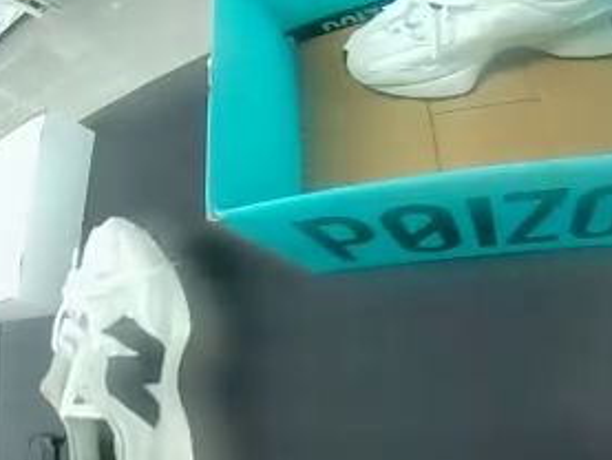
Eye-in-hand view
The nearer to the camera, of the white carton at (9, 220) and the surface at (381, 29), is the surface at (381, 29).
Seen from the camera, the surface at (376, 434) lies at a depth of 373mm.
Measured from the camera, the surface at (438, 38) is 381mm away.
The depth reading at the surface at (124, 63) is 2131mm.
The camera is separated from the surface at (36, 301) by 536mm.
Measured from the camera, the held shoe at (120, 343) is 363mm away.
